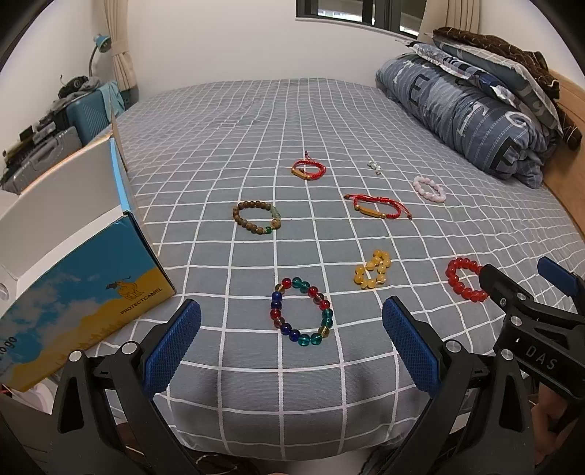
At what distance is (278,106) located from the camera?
2.463 feet

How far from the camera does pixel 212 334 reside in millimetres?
177

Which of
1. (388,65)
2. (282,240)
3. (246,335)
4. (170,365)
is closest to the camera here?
(170,365)

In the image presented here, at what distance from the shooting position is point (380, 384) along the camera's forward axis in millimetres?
143

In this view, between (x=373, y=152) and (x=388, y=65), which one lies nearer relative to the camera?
(x=373, y=152)

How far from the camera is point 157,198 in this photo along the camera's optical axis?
1.027 ft

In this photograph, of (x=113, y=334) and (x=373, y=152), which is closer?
(x=113, y=334)

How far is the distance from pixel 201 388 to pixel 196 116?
2.836 ft

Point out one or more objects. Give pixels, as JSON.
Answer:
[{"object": "multicoloured glass-bead bracelet", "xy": [302, 311]}, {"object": "brown wooden bead bracelet", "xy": [257, 216]}, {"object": "yellow bead bracelet", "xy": [372, 269]}]

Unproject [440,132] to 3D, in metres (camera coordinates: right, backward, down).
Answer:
(0.541, -0.608, -0.390)

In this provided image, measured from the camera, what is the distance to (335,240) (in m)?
0.26

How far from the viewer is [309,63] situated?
2.993 ft

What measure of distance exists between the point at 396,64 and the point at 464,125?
589mm

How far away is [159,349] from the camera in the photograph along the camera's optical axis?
0.216ft

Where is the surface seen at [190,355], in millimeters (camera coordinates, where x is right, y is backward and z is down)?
(-86, -160, 99)

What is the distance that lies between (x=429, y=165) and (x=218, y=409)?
0.59 meters

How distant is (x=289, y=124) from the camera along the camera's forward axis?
0.60 metres

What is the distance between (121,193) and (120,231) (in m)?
0.04
